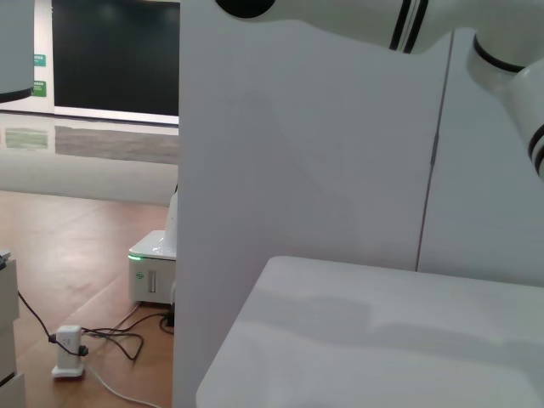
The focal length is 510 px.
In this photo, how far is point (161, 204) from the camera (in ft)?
12.43

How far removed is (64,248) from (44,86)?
2.79 m

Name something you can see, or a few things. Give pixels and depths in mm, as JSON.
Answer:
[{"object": "white partition", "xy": [297, 153], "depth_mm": 770}]

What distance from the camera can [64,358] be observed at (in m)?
1.68

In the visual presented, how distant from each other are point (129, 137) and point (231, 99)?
416.4cm

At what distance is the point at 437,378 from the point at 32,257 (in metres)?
2.53

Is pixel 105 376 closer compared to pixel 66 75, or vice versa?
pixel 105 376

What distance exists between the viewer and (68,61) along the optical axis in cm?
450.6

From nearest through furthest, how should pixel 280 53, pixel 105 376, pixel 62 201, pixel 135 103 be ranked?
pixel 280 53
pixel 105 376
pixel 62 201
pixel 135 103

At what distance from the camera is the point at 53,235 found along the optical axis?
293.8 centimetres

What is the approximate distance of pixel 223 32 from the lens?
0.75 metres

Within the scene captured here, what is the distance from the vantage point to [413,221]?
766 millimetres

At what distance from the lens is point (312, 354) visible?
50.0 centimetres

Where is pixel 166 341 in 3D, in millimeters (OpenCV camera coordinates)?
(-420, 511, 1948)

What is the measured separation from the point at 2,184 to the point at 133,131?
4.271 ft

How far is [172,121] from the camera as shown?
4460mm

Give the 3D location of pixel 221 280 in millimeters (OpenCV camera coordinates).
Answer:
(-92, 123, 839)

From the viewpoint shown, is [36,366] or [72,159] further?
[72,159]
